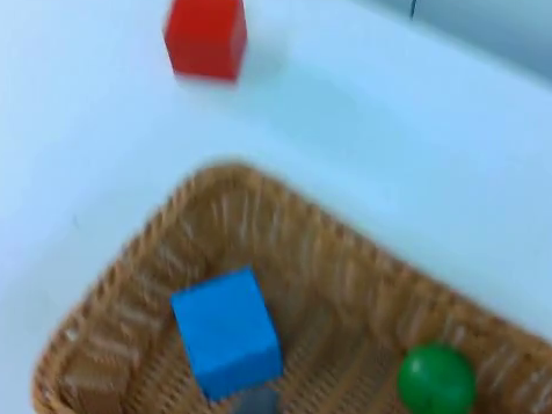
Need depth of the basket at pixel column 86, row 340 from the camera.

15.7in

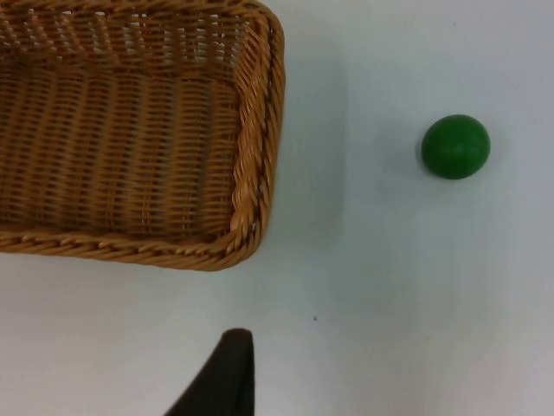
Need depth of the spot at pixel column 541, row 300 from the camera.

13.7in

